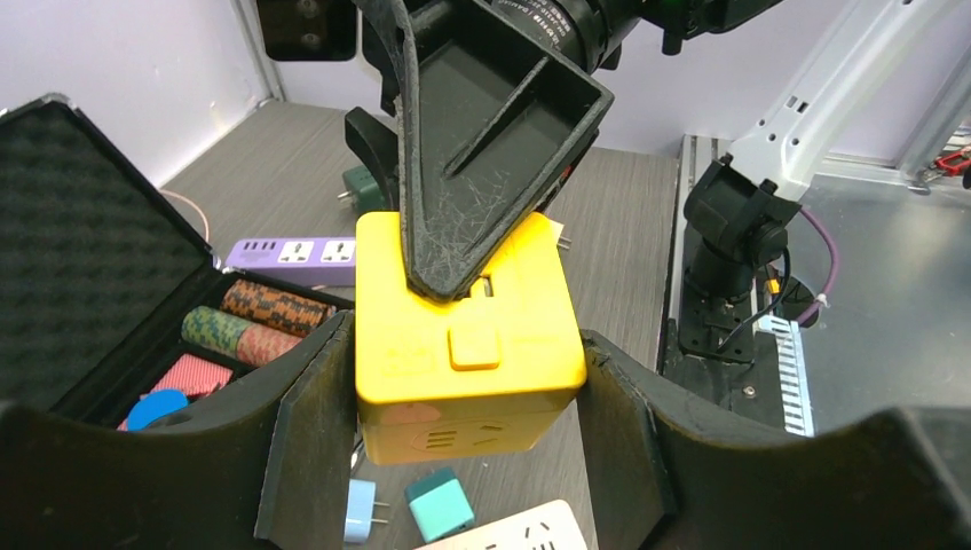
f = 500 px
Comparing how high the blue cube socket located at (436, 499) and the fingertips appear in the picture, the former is lower.
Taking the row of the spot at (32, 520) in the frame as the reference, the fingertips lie above it.
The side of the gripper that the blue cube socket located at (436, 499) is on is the left.
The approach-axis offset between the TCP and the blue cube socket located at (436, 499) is 1.2 in.
